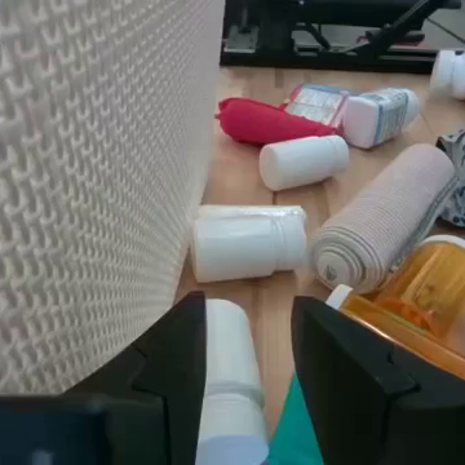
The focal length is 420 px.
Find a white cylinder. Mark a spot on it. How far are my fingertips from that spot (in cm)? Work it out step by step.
Where the fingertips would meet: at (250, 310), depth: about 11.0 cm
White cylinder: at (301, 160), depth: about 33.0 cm
Forward = object depth - fingertip depth = 33.0 - 11.0 = 22.0 cm
Right of the fingertips: about 6.1 cm
Down from the fingertips: about -7.9 cm
Distance = sqrt(forward^2 + right^2 + down^2) = sqrt(22.0^2 + 6.1^2 + (-7.9)^2) = 24.2 cm
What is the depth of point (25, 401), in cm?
3.5
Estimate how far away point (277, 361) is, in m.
0.213
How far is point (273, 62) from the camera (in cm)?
62.6
